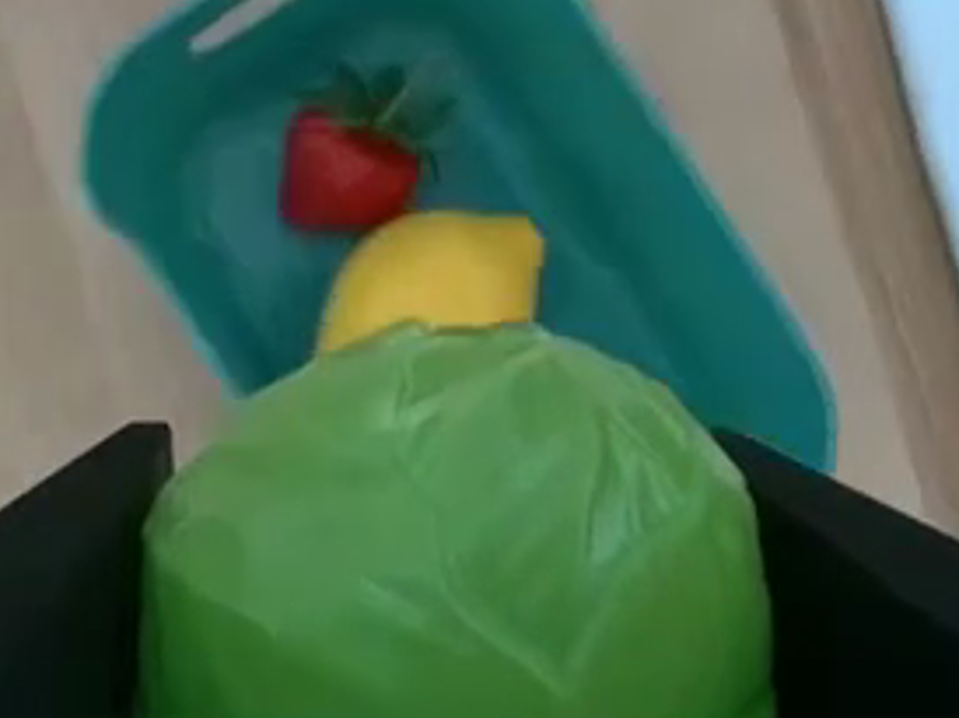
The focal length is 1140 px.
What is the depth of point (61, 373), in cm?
27.8
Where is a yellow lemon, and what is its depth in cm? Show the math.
Position in the image: (446, 267)
Edges: (335, 288), (542, 255)
Size in the image = √((542 - 335)² + (288 - 255)²) = 210 px
Actual size ≈ 4.6 cm
Distance = focal length × actual size / size in the image = 1140 × 4.6 / 210 = 25.0 cm
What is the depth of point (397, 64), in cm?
26.8
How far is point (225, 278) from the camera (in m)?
0.27
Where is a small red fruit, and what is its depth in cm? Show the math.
Position in the image: (358, 159)
Edges: (288, 130), (425, 172)
Size in the image = √((425 - 288)² + (172 - 130)²) = 143 px
Actual size ≈ 3.2 cm
Distance = focal length × actual size / size in the image = 1140 × 3.2 / 143 = 25.5 cm
